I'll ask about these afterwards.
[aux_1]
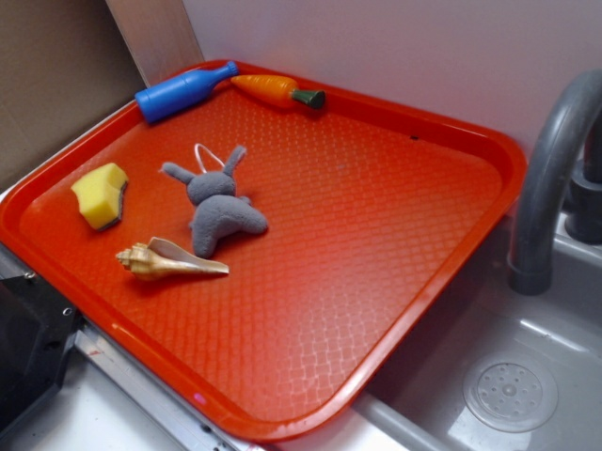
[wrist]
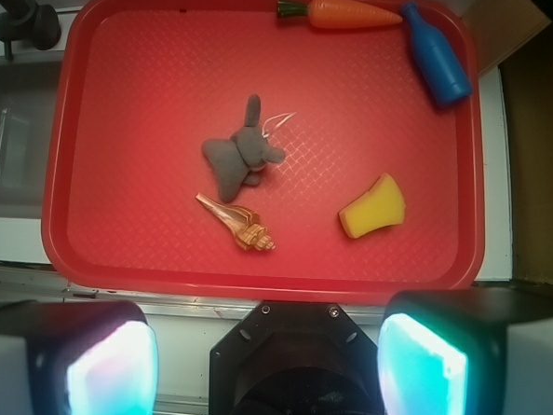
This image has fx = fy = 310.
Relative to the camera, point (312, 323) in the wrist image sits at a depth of 261 millimeters.
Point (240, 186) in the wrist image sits 294 millimeters from the camera.
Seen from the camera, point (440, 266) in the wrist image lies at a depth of 302 millimeters.
